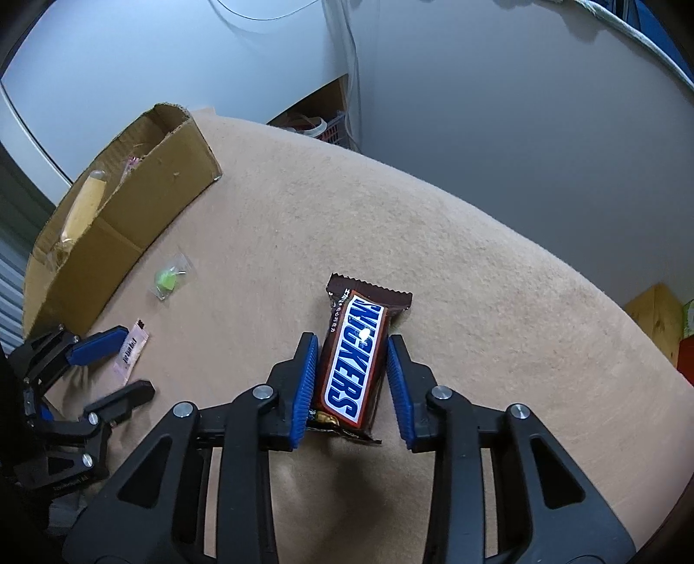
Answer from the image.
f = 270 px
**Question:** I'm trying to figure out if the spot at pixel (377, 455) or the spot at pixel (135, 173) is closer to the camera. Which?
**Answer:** the spot at pixel (377, 455)

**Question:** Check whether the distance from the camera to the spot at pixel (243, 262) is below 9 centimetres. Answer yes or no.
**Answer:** no

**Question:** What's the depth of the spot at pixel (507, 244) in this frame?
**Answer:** roughly 14.0 centimetres

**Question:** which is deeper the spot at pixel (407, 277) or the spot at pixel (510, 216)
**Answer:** the spot at pixel (510, 216)

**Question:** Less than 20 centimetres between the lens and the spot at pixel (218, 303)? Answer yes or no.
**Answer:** yes

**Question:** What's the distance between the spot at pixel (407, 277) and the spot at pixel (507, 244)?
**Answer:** roughly 6.8 centimetres

